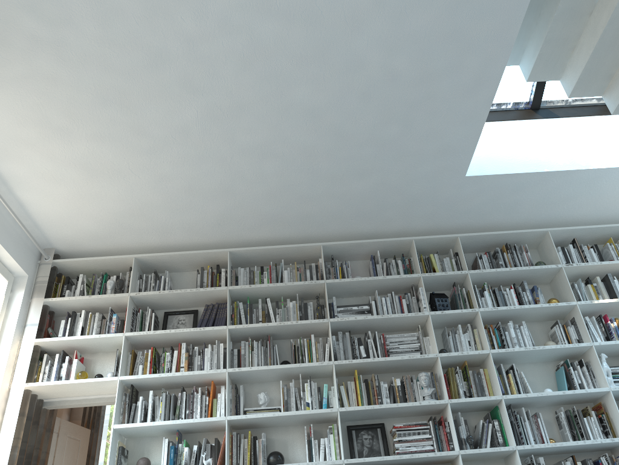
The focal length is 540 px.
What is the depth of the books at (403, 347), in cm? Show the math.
Opposite edges: (387, 347), (419, 348)
True size: about 26.9 cm
Size in pixels = sqrt((419 - 387)^2 + (348 - 347)^2) = 32 px
Depth = focal length * true size / size in pixels = 540 * 26.9 / 32 = 453.9 cm
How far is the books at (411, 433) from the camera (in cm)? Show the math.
Opposite edges: (392, 435), (429, 432)
True size: about 28.9 cm
Size in pixels = sqrt((429 - 392)^2 + (435 - 432)^2) = 37 px
Depth = focal length * true size / size in pixels = 540 * 28.9 / 37 = 421.8 cm
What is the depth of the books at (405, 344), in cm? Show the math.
Opposite edges: (387, 345), (419, 344)
True size: about 26.8 cm
Size in pixels = sqrt((419 - 387)^2 + (345 - 344)^2) = 32 px
Depth = focal length * true size / size in pixels = 540 * 26.8 / 32 = 452.2 cm
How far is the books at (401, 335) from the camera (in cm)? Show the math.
Opposite edges: (385, 336), (418, 334)
True size: about 28.1 cm
Size in pixels = sqrt((418 - 385)^2 + (336 - 334)^2) = 33 px
Depth = focal length * true size / size in pixels = 540 * 28.1 / 33 = 459.8 cm
